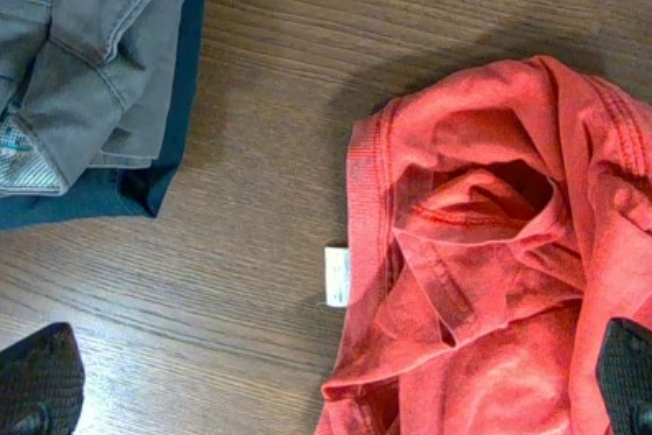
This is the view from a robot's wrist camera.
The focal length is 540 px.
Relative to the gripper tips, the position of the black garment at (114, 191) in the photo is higher.
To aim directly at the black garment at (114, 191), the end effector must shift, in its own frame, down.
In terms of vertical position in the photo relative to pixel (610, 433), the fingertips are further up.
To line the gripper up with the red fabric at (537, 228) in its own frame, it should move 3.5 in right and 2.5 in down.
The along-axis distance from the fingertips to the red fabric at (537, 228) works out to 5.3 in.
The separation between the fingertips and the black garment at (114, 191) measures 7.4 in.
